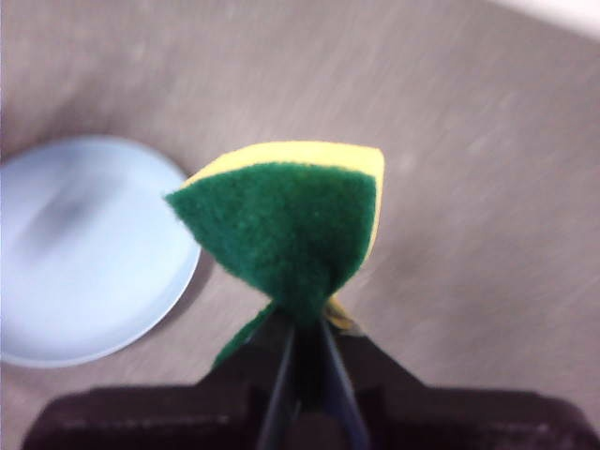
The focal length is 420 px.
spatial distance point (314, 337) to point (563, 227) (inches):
15.6
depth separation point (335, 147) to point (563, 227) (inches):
10.9
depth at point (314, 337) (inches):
4.4
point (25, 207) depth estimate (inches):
14.7
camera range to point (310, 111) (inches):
17.9
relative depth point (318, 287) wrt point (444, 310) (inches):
-10.1
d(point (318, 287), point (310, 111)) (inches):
14.3
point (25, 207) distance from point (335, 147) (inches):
13.6
